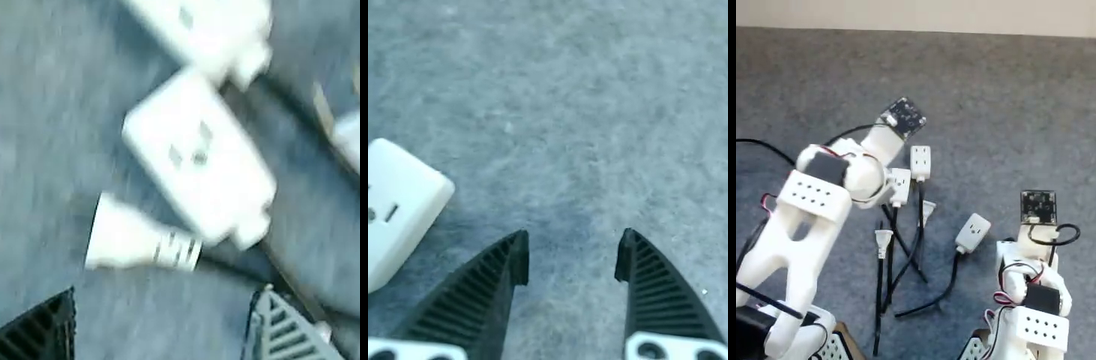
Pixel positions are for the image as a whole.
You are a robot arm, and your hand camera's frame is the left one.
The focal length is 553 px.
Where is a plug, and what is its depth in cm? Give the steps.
Pixel: (140, 245)
Opposite edges: (92, 229), (199, 253)
Span in the image = √((199 − 92)² + (253 − 229)²) = 110 px
True span ≈ 3.8 cm
Distance from the camera = focal length × true span ÷ span in the image = 553 × 3.8 ÷ 110 = 19.1 cm
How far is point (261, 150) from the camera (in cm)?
19.7
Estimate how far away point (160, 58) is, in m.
0.199
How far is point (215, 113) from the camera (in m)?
0.179
